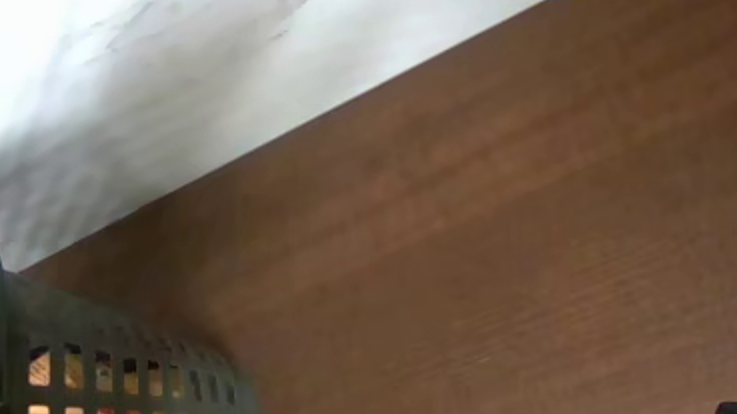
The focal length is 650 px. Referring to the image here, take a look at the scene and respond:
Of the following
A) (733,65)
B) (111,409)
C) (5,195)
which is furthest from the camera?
(5,195)

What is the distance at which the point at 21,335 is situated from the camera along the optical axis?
0.975ft

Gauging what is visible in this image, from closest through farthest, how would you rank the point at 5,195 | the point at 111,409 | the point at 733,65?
the point at 111,409 → the point at 733,65 → the point at 5,195

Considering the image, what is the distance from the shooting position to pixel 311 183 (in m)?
0.57

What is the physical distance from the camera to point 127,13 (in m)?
0.42

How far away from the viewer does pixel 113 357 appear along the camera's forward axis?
1.253 feet

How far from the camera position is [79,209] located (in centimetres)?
61.5

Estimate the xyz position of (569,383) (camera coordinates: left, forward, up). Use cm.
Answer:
(-13.6, 43.8, -11.9)

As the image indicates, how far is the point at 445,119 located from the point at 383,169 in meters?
0.07

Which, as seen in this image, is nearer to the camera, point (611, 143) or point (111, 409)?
point (111, 409)

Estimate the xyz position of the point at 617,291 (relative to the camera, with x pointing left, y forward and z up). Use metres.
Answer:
(-0.170, 0.443, -0.057)

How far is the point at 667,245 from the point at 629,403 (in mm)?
108

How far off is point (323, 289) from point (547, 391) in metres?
0.19

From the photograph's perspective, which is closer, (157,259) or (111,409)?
(111,409)

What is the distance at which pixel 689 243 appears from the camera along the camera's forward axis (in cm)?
43.4

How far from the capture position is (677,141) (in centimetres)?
45.6

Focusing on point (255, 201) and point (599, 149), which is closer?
point (599, 149)

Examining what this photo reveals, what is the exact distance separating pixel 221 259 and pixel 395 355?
0.627ft

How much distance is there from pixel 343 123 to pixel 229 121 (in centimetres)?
9.9

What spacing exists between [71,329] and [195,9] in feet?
0.72

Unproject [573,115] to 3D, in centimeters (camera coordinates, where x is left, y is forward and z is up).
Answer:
(-15.6, 49.3, 7.0)

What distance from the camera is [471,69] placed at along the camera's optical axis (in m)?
0.54

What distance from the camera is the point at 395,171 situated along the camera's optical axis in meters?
0.54
